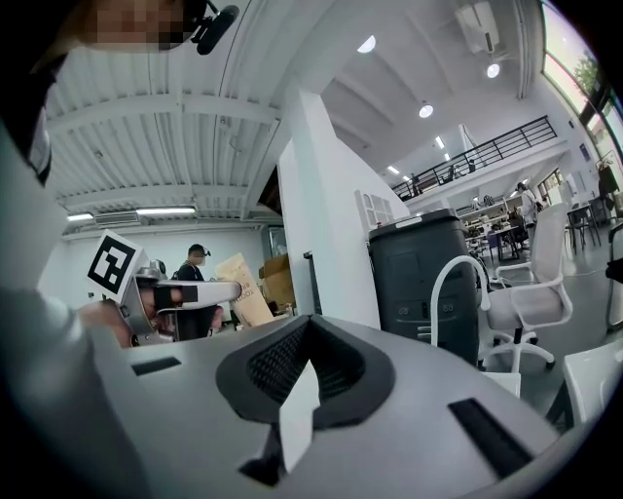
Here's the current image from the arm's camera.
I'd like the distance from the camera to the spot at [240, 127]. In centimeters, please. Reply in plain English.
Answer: Depth: 137 centimeters.
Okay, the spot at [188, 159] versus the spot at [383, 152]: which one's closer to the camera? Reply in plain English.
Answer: It looks like the spot at [188, 159] is nearer.
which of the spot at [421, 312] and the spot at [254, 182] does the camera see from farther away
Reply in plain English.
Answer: I think the spot at [254, 182].
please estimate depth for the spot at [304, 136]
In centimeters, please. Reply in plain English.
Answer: Around 81 centimeters.
